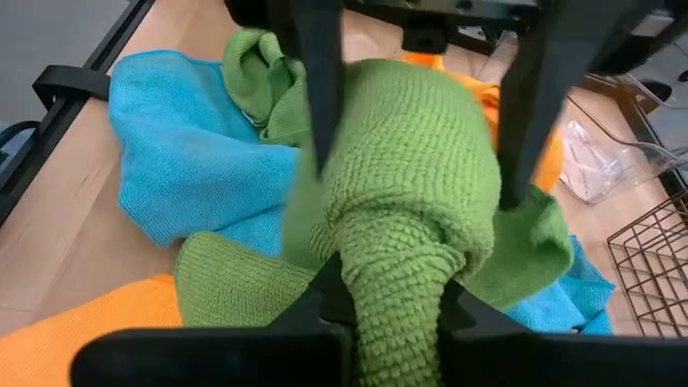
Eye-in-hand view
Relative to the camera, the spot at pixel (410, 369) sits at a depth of 0.063m.
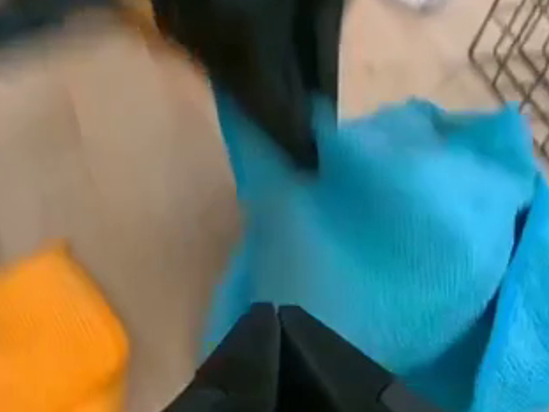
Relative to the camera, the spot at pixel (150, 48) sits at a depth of 0.326m.
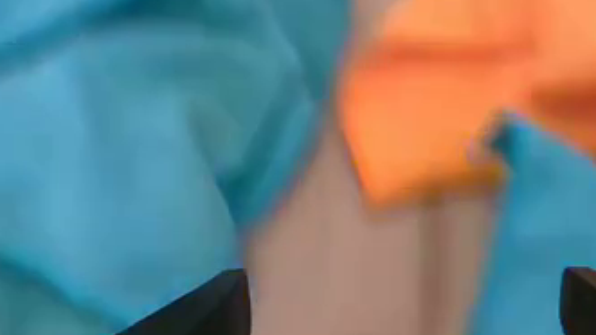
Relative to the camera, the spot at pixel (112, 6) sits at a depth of 0.254m.
